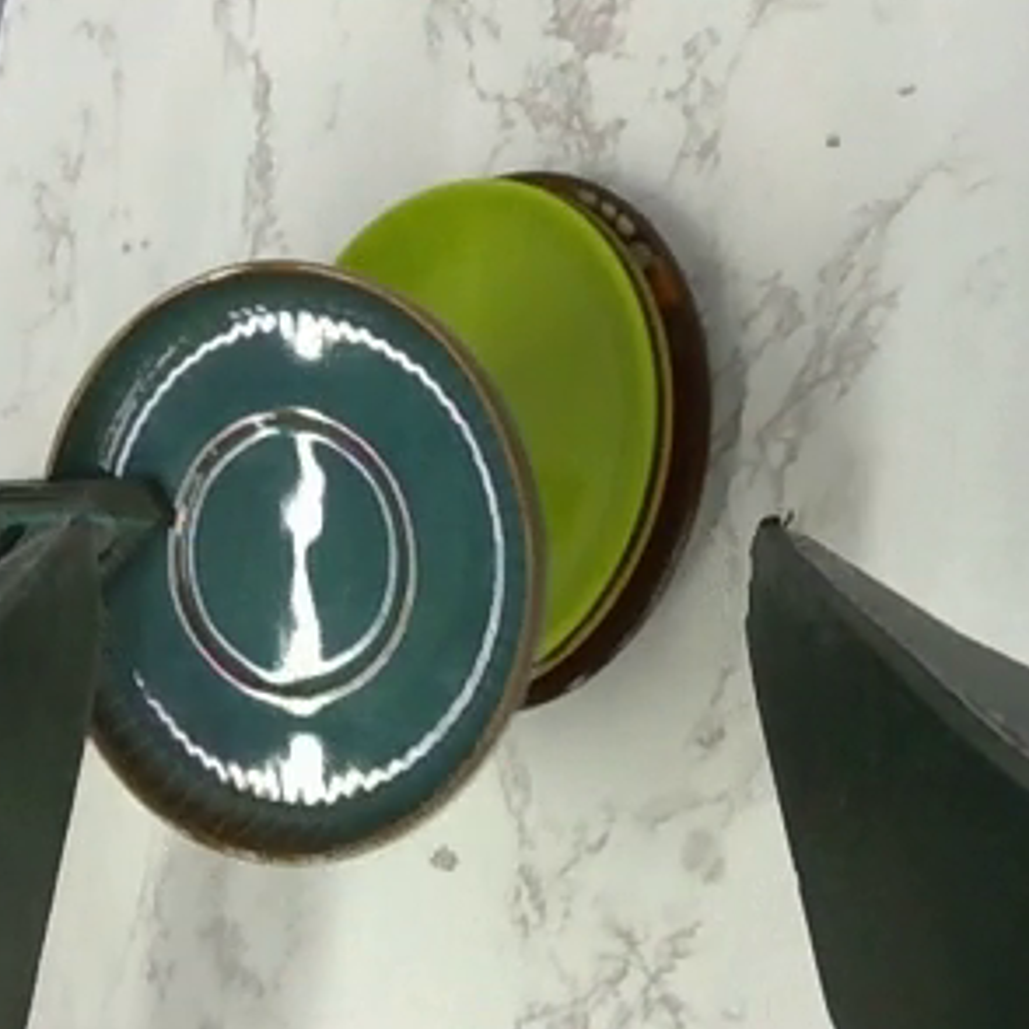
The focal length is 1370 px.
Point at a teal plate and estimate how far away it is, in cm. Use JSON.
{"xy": [320, 645], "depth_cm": 32.8}
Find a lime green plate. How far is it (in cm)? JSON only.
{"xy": [498, 260], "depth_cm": 40.4}
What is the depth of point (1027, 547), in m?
0.307
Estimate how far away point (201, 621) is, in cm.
34.2
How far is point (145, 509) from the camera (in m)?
0.347
